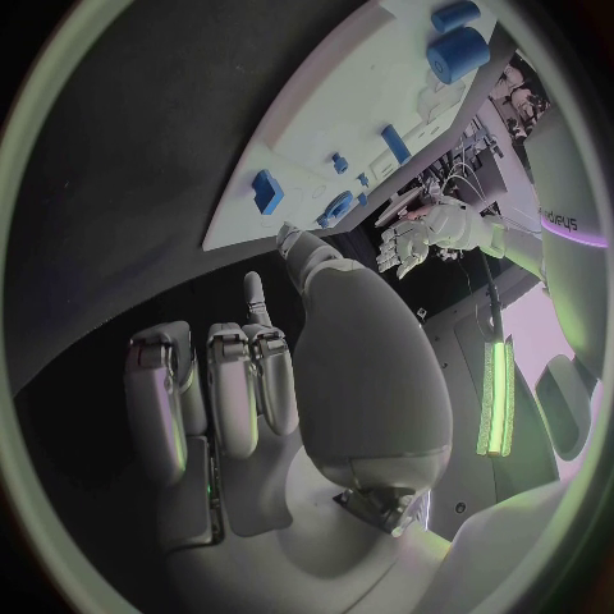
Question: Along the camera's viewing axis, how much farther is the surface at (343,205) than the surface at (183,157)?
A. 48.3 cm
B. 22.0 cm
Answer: B.

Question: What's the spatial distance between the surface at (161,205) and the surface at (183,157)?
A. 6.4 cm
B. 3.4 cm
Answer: B.

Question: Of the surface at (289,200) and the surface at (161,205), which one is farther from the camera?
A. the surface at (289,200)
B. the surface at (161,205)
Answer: A.

